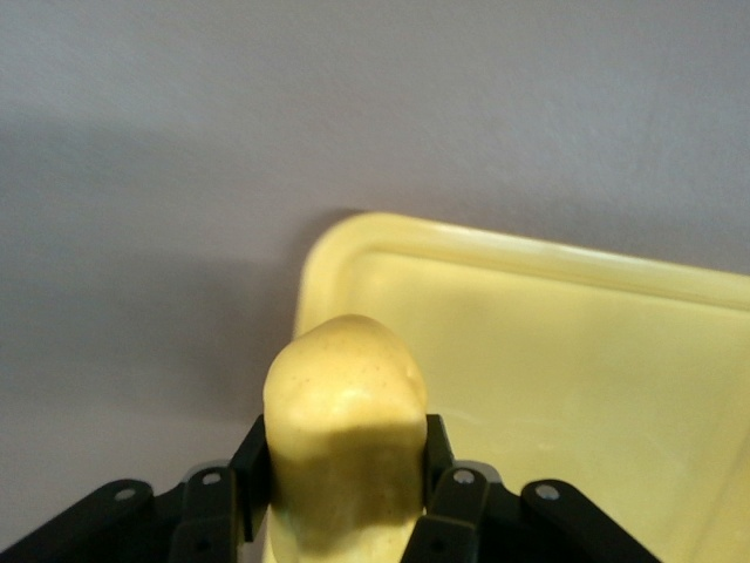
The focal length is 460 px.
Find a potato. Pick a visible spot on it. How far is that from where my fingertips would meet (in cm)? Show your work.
Where the fingertips would meet: pixel (349, 458), depth ≈ 16.4 cm
Potato: pixel (345, 393), depth ≈ 12.5 cm
Forward = object depth − fingertip depth = 12.5 − 16.4 = -3.9 cm
Right of the fingertips ≈ 0.1 cm
Down from the fingertips ≈ -3.3 cm
Total distance = √(forward² + right² + down²) = √((-3.9)² + 0.1² + (-3.3)²) = 5.1 cm
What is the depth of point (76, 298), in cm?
24.0
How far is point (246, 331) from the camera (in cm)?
25.1
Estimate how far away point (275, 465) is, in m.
0.131
